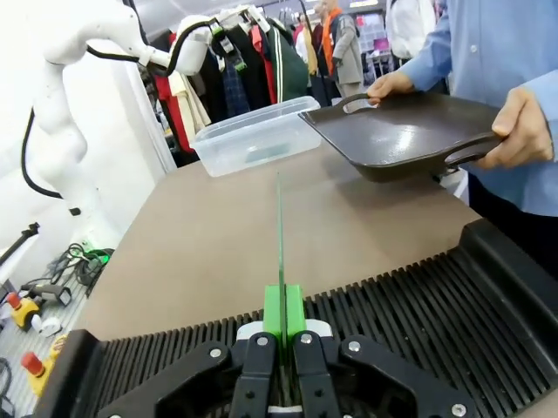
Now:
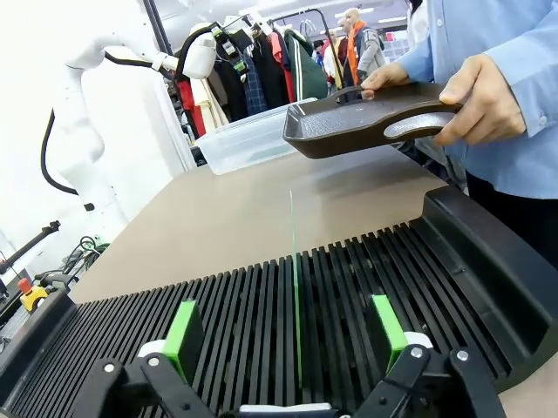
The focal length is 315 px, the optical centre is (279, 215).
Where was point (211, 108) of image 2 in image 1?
[188, 98]
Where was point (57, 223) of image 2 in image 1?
[36, 225]
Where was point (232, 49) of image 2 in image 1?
[230, 46]
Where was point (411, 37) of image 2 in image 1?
[391, 28]
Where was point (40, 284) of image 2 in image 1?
[27, 295]
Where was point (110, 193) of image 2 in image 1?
[96, 196]
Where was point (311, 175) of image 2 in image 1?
[318, 183]
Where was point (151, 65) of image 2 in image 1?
[137, 60]
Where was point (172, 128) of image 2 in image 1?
[147, 119]
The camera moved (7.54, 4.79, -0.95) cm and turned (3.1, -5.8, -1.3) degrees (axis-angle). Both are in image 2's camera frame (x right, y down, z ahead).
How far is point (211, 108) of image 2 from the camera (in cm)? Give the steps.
In image 1: (188, 98)
Lens distortion: too large to triangulate
Depth by eye ≈ 188.0 cm
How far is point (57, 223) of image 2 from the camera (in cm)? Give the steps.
In image 1: (36, 225)
Lens distortion: too large to triangulate
Depth by eye ≈ 120.0 cm
